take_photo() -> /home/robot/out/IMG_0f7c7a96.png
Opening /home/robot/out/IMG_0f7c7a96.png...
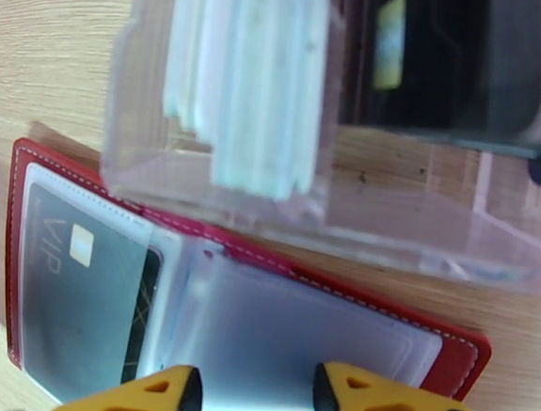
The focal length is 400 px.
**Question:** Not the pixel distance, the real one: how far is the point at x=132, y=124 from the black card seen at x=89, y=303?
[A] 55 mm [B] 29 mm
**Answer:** A

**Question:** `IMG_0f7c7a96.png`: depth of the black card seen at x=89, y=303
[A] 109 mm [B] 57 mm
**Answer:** A

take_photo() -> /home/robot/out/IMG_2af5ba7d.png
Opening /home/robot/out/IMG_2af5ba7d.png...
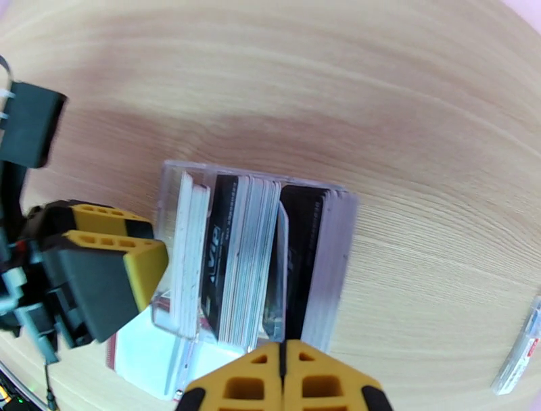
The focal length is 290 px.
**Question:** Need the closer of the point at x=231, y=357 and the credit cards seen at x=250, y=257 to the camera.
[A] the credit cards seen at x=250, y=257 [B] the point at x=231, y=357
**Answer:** A

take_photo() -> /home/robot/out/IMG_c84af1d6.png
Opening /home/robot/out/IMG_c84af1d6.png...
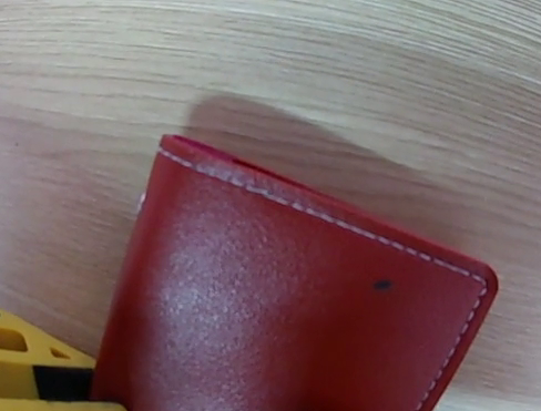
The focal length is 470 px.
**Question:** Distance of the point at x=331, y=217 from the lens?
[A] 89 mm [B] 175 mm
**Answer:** A

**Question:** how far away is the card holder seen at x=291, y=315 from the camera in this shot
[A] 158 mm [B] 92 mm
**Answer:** B

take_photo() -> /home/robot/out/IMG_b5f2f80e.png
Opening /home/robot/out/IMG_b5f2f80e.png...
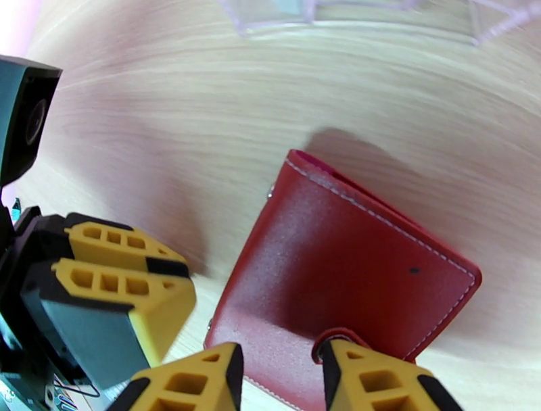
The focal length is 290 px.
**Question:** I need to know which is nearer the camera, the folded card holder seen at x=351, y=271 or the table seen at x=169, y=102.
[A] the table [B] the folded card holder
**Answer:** B

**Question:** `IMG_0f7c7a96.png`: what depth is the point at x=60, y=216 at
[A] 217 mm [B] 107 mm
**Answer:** B

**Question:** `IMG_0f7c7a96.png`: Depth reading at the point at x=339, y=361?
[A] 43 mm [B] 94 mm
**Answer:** B

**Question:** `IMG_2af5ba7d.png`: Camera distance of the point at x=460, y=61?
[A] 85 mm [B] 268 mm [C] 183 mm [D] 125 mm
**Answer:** C

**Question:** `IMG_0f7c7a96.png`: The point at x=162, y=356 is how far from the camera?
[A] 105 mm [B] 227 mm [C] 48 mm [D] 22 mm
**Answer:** A

